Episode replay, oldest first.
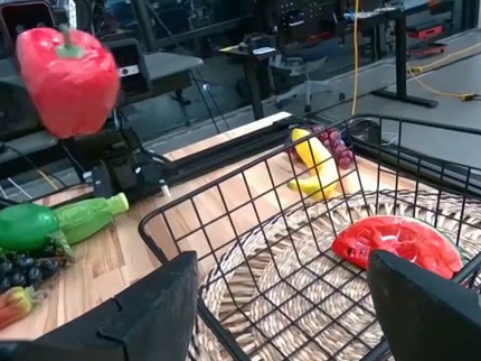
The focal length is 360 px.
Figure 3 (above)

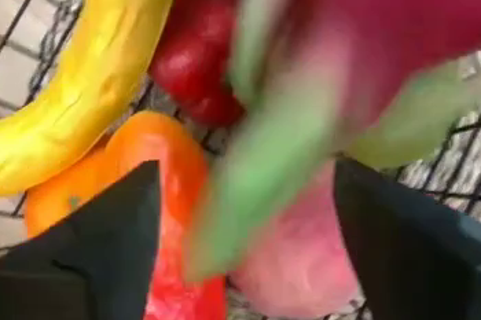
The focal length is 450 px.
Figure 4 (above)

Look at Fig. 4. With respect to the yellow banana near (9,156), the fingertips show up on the right side of the frame.
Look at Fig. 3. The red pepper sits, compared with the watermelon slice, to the left in the photo.
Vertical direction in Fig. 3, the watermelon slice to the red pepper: up.
